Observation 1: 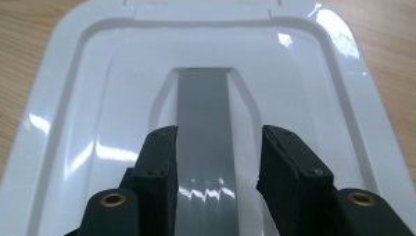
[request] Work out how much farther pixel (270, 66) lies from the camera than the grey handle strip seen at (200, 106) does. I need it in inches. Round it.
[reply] 1 in
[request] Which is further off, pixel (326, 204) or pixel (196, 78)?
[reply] pixel (196, 78)
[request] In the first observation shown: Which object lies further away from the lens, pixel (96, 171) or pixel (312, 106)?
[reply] pixel (312, 106)
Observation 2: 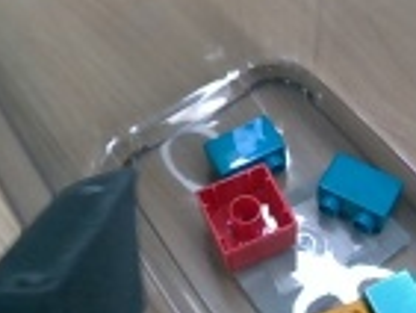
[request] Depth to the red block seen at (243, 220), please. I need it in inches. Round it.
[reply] 10 in
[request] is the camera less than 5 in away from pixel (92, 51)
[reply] no
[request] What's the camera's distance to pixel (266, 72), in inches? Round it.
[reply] 13 in
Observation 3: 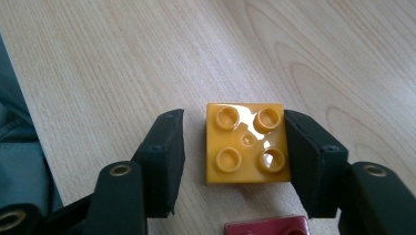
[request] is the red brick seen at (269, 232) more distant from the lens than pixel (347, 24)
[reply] no
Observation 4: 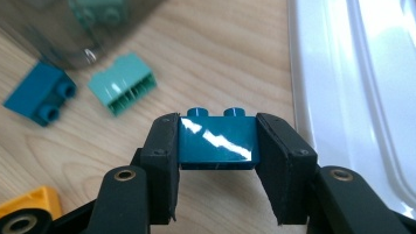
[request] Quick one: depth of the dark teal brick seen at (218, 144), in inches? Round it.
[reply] 4 in
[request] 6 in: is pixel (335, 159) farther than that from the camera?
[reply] no
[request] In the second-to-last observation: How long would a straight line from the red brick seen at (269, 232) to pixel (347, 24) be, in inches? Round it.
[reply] 5 in
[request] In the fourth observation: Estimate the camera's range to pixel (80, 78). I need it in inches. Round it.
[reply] 6 in
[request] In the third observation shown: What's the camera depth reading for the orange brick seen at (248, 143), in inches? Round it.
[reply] 4 in
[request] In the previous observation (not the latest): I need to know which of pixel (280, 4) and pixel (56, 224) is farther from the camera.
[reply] pixel (280, 4)
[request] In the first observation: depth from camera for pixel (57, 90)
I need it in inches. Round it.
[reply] 6 in
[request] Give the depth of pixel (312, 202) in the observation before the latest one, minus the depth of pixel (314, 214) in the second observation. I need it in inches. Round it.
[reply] -8 in
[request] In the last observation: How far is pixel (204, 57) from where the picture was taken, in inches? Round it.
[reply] 6 in
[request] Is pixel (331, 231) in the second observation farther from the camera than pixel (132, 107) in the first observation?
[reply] yes
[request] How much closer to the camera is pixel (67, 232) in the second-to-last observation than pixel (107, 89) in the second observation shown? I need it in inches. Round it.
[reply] 9 in
